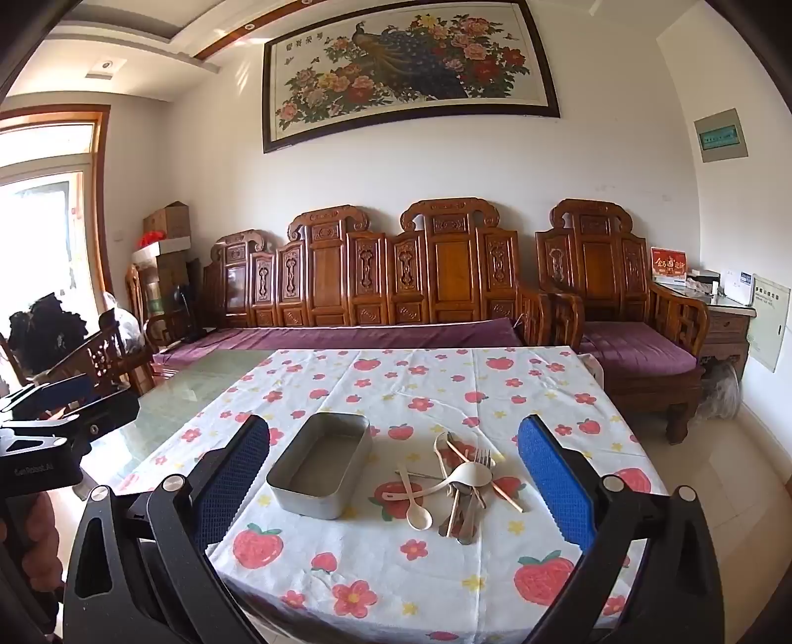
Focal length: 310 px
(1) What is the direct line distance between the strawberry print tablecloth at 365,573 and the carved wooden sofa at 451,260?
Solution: 57.0 in.
